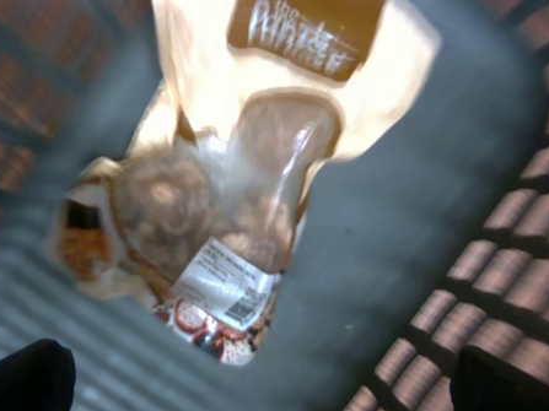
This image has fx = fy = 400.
Operator: Tool tip moves 0.06 m along its heading. Still short of the packet afterwards?
Options: No | Yes
Robot: Yes
Operator: Identify whether the end effector should move up or down in the wrist image to point at the basket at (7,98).
Options: up | down
Robot: up
Operator: Along the line the hand is pointing, how far ahead of the fingertips does the basket lie?
Options: 0.076 m | 0.112 m
Robot: 0.112 m
Operator: Which way is the basket from the fingertips, left or right, and how far?
Options: left: 0.112 m | right: 0.112 m
Robot: left: 0.112 m
Operator: Which direction and how far sideways to align the fingertips with the packet?
Options: left: 0.024 m | right: 0.024 m
Robot: left: 0.024 m
